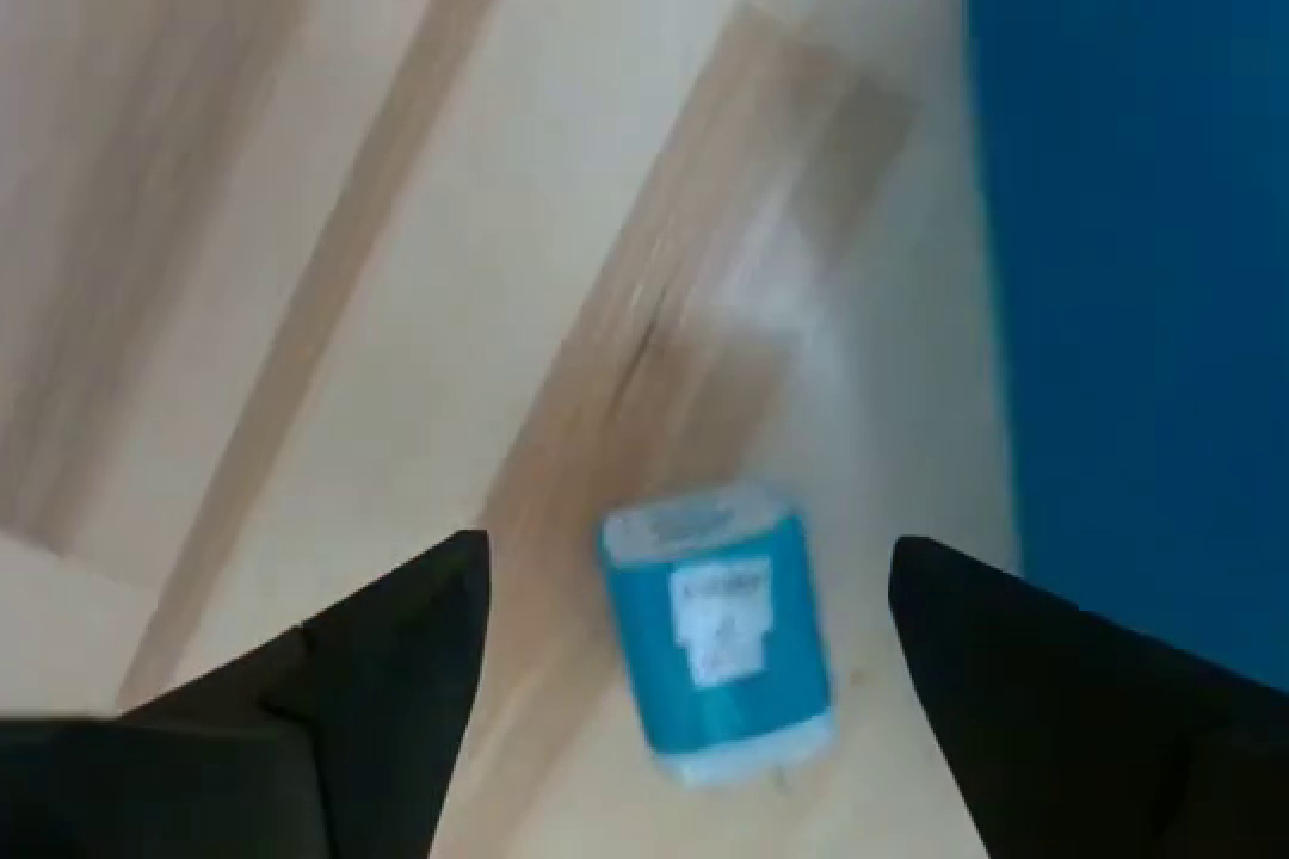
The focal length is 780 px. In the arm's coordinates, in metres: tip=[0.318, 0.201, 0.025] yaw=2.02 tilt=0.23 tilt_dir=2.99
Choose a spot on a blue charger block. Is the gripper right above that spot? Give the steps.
Blue charger block: at (702, 552)
Going straight down, the gripper lands at: (683, 547)
Error right in the image ≈ 0.003 m
Error up in the image ≈ 0.000 m
Image right, in the arm's axes = (cos(yaw), sin(yaw)) = (cos(2.02), sin(2.02)) = (-0.434, 0.901)
Image up, in the arm's axes = (-sin(yaw), cos(yaw)) = (-0.901, -0.434)
Move = error right × image right + error up × image up = 0.003 × (-0.434, 0.901) + 0.000 × (-0.901, -0.434) = (-0.001, 0.003) m
Goal = tip + move = (0.318, 0.201) + (-0.001, 0.003) = (0.317, 0.204) m
Length of the move = √((-0.001)² + 0.003²) = 0.003 m
Lined up (within 0.02 m)? 0.003 < 0.02, so yes
